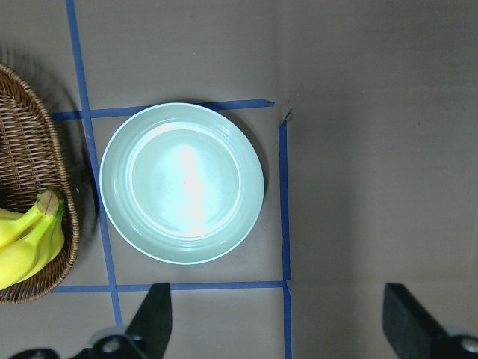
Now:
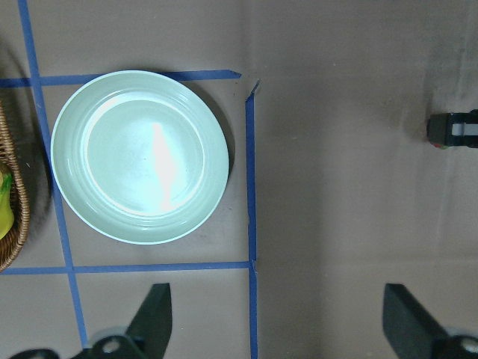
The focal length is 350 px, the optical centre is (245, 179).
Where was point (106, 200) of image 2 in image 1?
[148, 222]
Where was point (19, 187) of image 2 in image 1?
[72, 211]
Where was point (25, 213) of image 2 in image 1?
[76, 235]
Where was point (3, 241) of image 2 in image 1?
[53, 261]
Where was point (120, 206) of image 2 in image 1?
[161, 227]
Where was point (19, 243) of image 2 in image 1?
[70, 263]
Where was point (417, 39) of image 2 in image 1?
[444, 65]
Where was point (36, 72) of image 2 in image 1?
[86, 106]
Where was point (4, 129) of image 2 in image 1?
[60, 158]
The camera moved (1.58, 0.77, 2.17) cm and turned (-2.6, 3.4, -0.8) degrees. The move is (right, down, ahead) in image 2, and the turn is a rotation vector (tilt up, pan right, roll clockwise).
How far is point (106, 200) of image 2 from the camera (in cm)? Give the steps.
Same point in image 1: (148, 222)
Lens distortion: small
Corrected for the turn = (148, 222) rotated by (2.6, -3.4, 0.8) degrees = (125, 205)
Parallax in x = 125 - 106 = 19 px
Pixels from centre = 125 - 245 = -120 px
Depth = (focal length * move right - pixels from centre * move ahead) / parallax = (350 * 1.58 - (-120) * 2.17) / 19 = (553 - (-260.4)) / 19 = 813.4 / 19 = 42.8 cm
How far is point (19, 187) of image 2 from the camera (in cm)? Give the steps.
Same point in image 1: (72, 211)
Lens distortion: small
Corrected for the turn = (72, 211) rotated by (2.6, -3.4, 0.8) degrees = (46, 193)
Parallax in x = 46 - 19 = 27 px
Pixels from centre = 46 - 245 = -199 px
Depth = (focal length * move right - pixels from centre * move ahead) / parallax = (350 * 1.58 - (-199) * 2.17) / 27 = (553 - (-431.83)) / 27 = 984.83 / 27 = 36.5 cm
